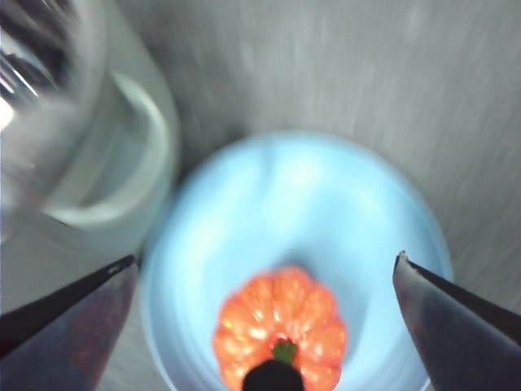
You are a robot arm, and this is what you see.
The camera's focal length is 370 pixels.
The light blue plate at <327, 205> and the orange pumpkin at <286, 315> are 10.1 centimeters apart.
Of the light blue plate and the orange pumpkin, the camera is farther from the light blue plate.
